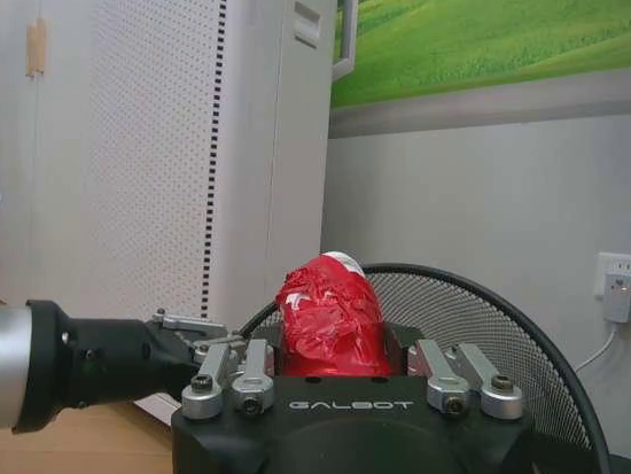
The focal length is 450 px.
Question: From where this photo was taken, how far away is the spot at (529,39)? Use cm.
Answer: About 92.1 cm

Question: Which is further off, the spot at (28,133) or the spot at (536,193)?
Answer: The spot at (28,133)

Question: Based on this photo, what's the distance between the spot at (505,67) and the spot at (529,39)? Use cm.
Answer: About 6.7 cm

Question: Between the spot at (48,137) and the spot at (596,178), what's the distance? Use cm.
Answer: About 142.0 cm

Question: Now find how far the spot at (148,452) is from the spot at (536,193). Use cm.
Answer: About 92.3 cm

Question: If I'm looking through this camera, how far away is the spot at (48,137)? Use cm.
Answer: About 131.9 cm

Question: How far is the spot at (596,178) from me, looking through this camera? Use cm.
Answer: About 84.9 cm

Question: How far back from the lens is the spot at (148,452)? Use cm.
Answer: About 85.3 cm

